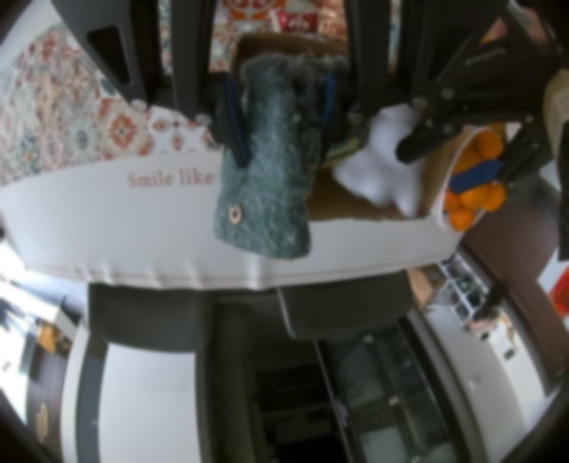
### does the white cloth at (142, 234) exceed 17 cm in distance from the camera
Yes

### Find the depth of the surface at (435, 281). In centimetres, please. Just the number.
131.4

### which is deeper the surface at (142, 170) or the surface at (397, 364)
surface at (397, 364)

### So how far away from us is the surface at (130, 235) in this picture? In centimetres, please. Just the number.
33.9

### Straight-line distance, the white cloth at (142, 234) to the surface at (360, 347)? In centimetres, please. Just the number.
142.6

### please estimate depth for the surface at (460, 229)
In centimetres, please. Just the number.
38.0

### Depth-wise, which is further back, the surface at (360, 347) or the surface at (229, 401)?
surface at (360, 347)

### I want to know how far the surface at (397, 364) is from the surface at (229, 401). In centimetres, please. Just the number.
108.9

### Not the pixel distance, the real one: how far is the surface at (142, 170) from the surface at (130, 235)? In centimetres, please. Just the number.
13.8

